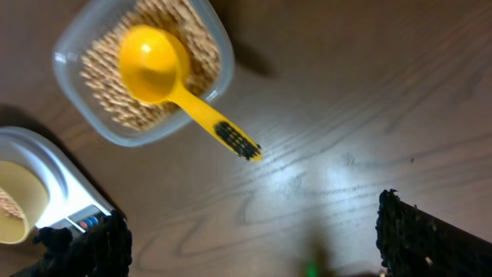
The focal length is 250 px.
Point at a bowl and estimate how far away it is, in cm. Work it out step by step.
Pixel: (23, 188)
Edge pixels: (24, 168), (24, 240)
Span in pixels = 240 − 168 = 72 px
Actual span ≈ 9.5 cm
Depth = focal length × actual span / span in pixels = 250 × 9.5 / 72 = 33.0 cm
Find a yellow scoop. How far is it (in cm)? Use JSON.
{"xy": [154, 58], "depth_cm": 22.1}
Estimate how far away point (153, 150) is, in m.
0.334
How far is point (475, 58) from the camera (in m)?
0.225
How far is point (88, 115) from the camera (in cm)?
24.2
